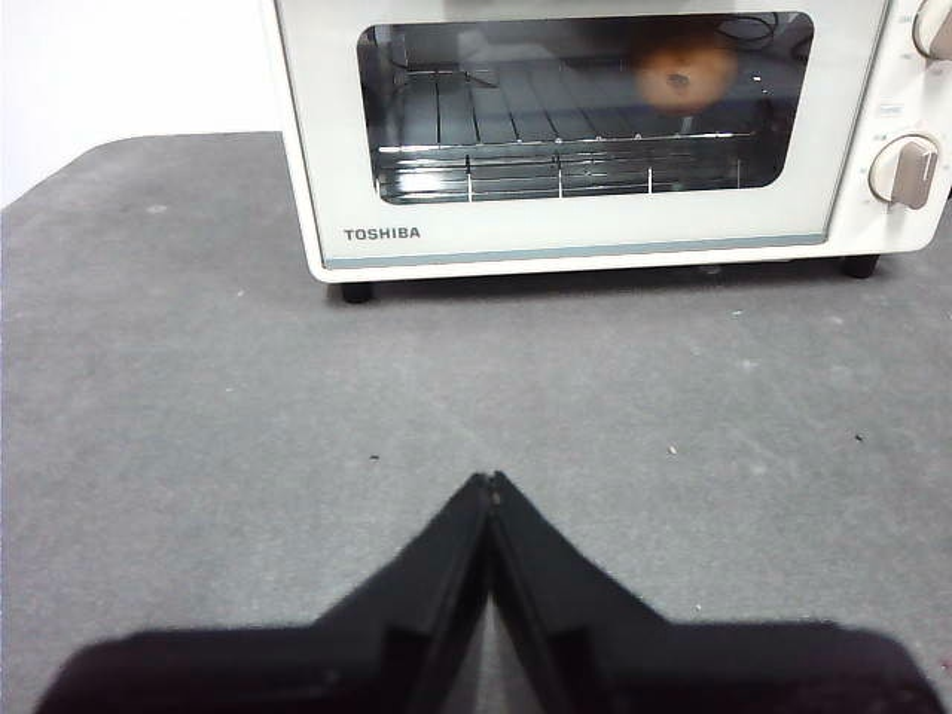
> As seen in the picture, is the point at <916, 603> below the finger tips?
Yes.
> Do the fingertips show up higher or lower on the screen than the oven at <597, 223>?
Lower.
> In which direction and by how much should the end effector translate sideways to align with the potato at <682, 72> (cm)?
Right 10cm.
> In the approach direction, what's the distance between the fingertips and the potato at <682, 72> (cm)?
26cm.
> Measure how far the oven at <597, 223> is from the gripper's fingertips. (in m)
0.28m.
